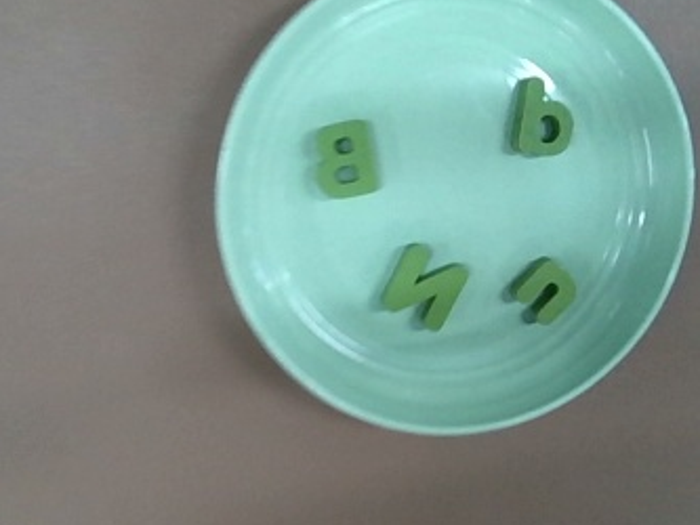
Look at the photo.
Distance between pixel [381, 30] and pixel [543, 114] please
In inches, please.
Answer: 3.1 inches
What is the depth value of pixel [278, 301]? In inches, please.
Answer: 13.6 inches
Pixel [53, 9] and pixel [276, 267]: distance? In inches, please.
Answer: 5.4 inches
